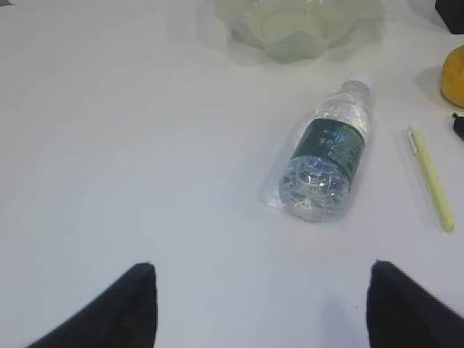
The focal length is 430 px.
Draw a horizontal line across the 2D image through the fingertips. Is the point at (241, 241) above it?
yes
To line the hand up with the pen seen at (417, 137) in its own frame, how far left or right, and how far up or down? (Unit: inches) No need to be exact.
7 inches right, then 2 inches down
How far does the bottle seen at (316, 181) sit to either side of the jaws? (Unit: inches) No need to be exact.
2 inches right
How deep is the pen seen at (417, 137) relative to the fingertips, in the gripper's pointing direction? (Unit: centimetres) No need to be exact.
33 centimetres
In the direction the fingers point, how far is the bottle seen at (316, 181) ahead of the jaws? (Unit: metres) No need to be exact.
0.24 metres
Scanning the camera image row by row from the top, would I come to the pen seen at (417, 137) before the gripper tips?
yes
